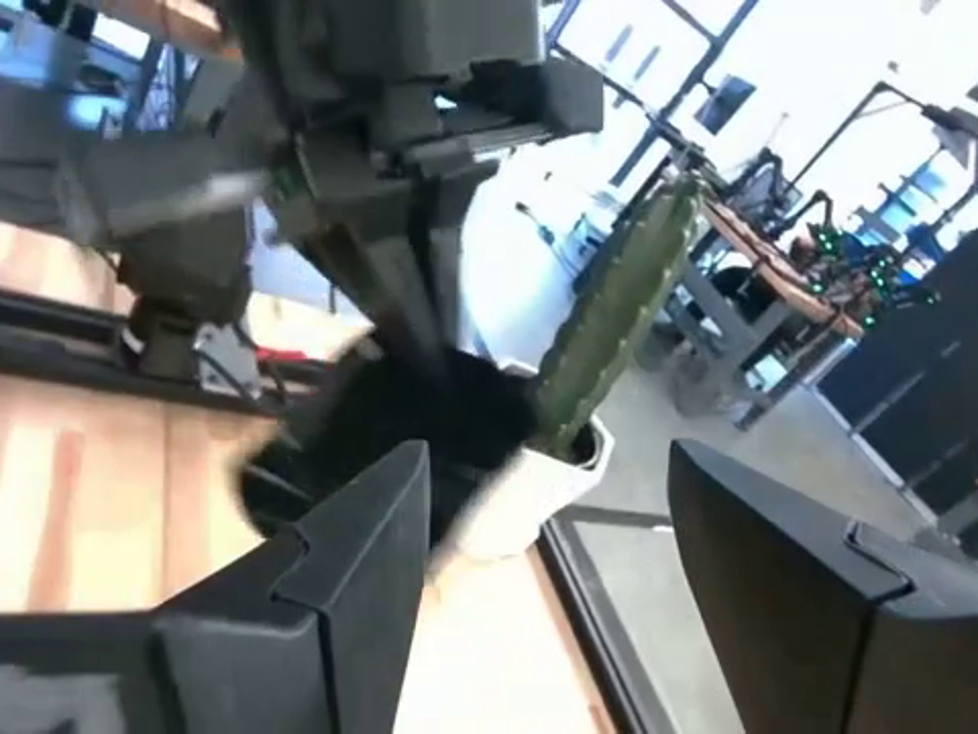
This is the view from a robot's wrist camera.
- gripper tip distance to the green cactus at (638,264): 0.420 m
